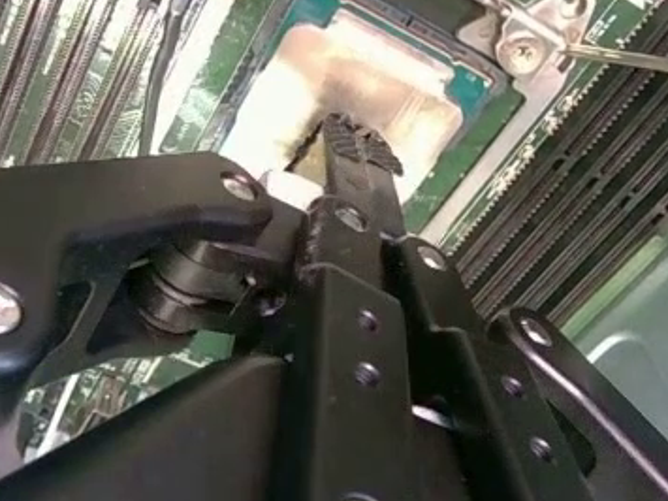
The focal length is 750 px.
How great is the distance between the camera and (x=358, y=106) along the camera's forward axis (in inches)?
6.15

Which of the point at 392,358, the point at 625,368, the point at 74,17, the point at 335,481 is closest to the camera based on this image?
the point at 335,481

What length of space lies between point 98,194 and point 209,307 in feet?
0.084

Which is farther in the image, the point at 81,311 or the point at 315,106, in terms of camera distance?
the point at 315,106

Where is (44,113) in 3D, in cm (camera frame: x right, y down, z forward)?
(-6.4, -3.0, 16.0)

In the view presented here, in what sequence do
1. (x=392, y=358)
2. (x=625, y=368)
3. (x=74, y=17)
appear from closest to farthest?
(x=392, y=358), (x=74, y=17), (x=625, y=368)

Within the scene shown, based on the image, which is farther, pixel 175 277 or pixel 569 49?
pixel 569 49

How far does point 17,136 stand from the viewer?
0.533ft

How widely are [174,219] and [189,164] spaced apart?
15 mm

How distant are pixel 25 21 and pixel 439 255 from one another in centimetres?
9.6

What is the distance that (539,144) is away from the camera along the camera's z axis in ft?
0.566

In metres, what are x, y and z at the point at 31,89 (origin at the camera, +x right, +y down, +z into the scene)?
(-0.065, -0.035, 0.156)

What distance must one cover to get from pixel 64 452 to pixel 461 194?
0.425 feet

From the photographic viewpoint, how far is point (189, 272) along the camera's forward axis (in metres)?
0.105

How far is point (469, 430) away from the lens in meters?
0.091

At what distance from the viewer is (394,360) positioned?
0.290ft

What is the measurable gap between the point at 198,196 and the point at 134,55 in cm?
6.4

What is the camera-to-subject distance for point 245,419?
0.076 meters

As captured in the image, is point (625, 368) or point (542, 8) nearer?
point (542, 8)

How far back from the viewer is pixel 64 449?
6.5 centimetres

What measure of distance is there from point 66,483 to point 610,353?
167mm

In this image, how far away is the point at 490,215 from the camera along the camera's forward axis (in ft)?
0.596

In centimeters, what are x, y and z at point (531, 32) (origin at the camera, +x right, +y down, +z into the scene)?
(3.9, -4.3, 14.9)
